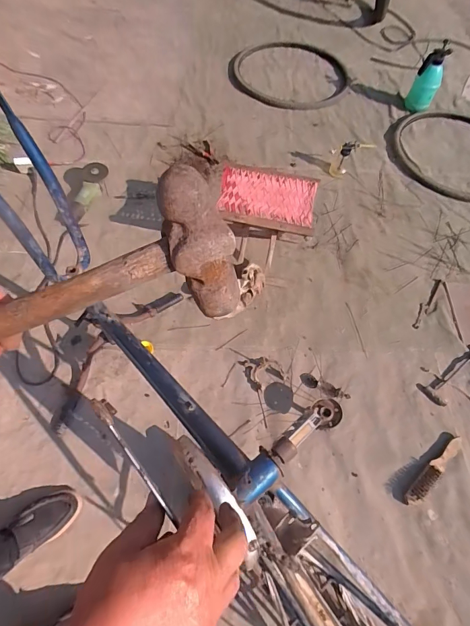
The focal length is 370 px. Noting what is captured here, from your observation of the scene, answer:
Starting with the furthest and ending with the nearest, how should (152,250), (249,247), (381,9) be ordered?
(381,9) > (249,247) > (152,250)

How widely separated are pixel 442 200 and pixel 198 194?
157.3 cm

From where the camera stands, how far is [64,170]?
156.9cm

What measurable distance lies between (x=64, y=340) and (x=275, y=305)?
70.3 cm

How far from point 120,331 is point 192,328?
1.724ft

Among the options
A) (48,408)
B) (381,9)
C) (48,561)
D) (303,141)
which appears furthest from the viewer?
(381,9)

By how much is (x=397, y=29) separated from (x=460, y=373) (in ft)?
5.73

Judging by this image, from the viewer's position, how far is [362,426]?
3.643 ft

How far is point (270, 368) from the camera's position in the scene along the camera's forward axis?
1.17 metres

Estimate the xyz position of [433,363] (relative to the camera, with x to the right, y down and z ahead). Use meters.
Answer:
(0.633, 0.160, 1.196)

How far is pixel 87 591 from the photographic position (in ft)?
0.80

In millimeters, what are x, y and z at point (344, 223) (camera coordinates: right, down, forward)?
(418, -340, 1430)

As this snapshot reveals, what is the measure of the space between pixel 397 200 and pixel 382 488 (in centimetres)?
108.1

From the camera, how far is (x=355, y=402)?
3.733ft

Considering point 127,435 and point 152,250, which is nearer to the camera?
point 152,250

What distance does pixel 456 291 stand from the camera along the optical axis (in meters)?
1.32

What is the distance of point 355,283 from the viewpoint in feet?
4.33

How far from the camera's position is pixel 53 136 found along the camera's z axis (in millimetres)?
1675

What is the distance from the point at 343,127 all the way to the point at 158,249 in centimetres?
163.1

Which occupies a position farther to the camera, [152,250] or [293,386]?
[293,386]

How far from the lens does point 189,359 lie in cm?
118.8

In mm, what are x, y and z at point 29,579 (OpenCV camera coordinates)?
(-496, 644, 904)

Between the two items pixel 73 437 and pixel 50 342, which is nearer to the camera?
pixel 73 437
